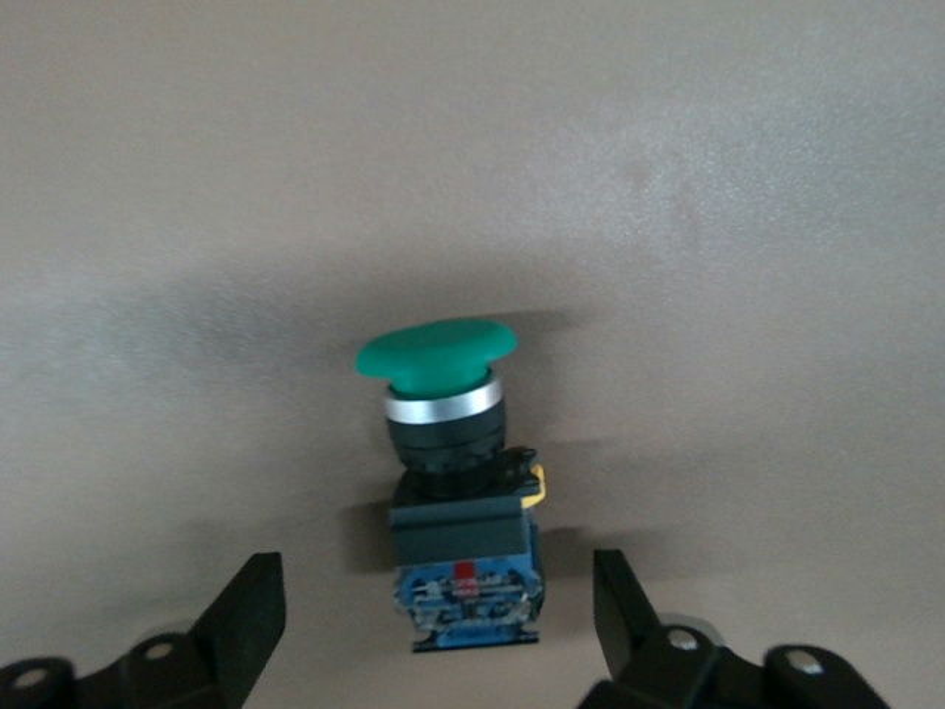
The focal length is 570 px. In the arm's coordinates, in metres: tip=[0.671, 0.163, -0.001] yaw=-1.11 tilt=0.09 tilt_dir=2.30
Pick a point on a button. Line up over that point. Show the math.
Button: at (451, 443)
Spot straight below the gripper: (438, 564)
Error right in the image ≈ 0.008 m
Error up in the image ≈ 0.045 m
Image right, in the arm's axes = (cos(yaw), sin(yaw)) = (cos(-1.11), sin(-1.11)) = (0.445, -0.896)
Image up, in the arm's axes = (-sin(yaw), cos(yaw)) = (0.896, 0.445)
Move = error right × image right + error up × image up = 0.008 × (0.445, -0.896) + 0.045 × (0.896, 0.445) = (0.044, 0.013) m
Target = tip + move = (0.671, 0.163) + (0.044, 0.013) = (0.715, 0.176) m
Length of the move = √(0.044² + 0.013²) = 0.046 m
Already lined up (within 0.02 m)? 0.046 ≥ 0.02, so no
